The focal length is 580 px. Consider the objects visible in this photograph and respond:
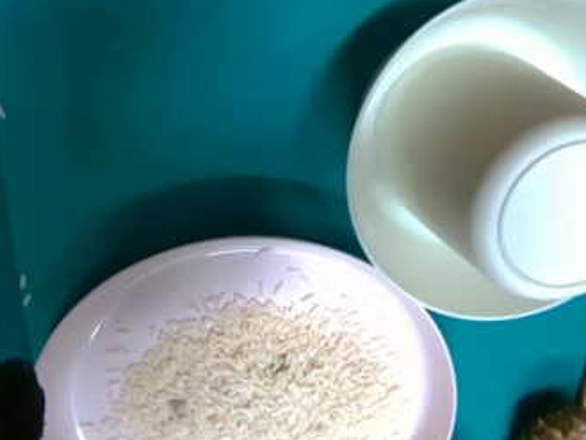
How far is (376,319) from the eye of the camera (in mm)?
261

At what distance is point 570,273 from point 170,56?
0.157m

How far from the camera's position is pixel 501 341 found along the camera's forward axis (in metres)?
0.279

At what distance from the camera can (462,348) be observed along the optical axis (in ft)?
0.916

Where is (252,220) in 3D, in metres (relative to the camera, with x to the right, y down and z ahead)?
(-0.017, 0.000, 0.244)

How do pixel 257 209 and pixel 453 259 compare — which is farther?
pixel 257 209

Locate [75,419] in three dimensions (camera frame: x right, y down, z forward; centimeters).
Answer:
(-9.4, 8.6, 25.9)

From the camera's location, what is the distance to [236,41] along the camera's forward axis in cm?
21.6

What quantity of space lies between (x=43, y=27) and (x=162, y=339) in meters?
0.131

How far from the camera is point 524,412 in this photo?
0.977 ft

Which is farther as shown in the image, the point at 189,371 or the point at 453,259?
the point at 189,371

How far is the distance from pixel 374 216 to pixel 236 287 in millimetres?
73

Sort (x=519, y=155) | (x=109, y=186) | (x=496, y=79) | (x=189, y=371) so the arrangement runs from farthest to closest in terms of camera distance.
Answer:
(x=189, y=371)
(x=109, y=186)
(x=496, y=79)
(x=519, y=155)

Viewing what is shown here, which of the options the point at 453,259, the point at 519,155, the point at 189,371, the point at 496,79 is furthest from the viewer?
the point at 189,371

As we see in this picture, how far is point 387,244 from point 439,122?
4.7 centimetres

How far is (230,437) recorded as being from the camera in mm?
273

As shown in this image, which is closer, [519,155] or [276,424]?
[519,155]

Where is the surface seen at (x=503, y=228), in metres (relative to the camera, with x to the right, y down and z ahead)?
(0.057, 0.002, 0.154)

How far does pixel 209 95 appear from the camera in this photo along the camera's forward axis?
0.223 m

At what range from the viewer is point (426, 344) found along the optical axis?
10.53 inches

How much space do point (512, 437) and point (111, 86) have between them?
0.260 meters

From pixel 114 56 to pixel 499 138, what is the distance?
14.1 centimetres

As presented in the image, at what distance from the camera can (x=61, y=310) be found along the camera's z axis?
254mm
